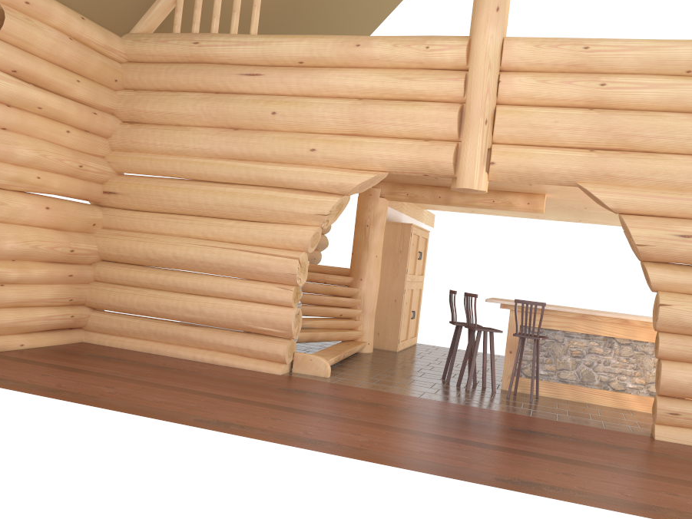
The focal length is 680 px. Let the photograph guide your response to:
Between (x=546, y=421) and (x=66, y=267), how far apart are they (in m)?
6.51

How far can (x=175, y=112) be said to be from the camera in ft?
31.1

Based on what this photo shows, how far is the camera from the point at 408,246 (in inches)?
499

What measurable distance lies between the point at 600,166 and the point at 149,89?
6.22 meters

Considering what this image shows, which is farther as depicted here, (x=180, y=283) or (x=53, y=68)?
(x=180, y=283)

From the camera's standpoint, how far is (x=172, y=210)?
31.5 ft

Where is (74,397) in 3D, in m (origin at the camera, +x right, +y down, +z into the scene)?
(-2.55, 1.30, 6.42)

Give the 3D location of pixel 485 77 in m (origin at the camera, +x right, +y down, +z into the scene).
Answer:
(1.66, -2.17, 8.16)

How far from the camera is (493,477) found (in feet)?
17.5

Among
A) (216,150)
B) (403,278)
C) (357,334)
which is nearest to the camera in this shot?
(216,150)

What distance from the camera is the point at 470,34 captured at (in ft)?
28.5

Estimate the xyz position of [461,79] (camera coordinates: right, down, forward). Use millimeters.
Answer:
(1423, -2209, 8370)

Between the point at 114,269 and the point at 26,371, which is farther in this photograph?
the point at 114,269

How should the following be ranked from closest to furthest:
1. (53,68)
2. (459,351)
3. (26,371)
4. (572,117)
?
(26,371), (572,117), (53,68), (459,351)

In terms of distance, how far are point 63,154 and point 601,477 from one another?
7.36 m

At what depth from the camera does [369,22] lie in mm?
14644

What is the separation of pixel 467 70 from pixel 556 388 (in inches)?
177

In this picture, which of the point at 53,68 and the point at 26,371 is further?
the point at 53,68

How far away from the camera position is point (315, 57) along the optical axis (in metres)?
8.98

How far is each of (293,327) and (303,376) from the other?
26.2 inches

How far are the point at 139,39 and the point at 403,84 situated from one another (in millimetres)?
3945

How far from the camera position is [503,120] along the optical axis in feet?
26.7

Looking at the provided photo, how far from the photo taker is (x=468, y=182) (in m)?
8.15
